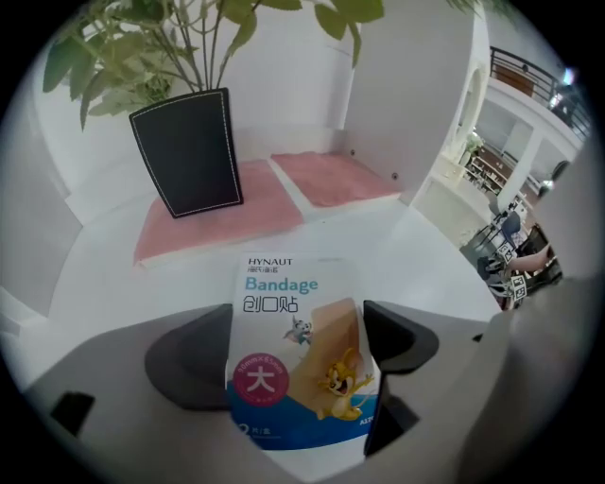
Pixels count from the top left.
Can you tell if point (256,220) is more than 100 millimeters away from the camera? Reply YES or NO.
YES
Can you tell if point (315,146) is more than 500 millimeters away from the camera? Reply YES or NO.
NO
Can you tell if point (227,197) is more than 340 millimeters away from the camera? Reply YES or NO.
NO
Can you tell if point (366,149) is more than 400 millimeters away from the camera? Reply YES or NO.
NO
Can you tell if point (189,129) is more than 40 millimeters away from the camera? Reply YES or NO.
YES
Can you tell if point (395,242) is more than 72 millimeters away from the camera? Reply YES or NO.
YES
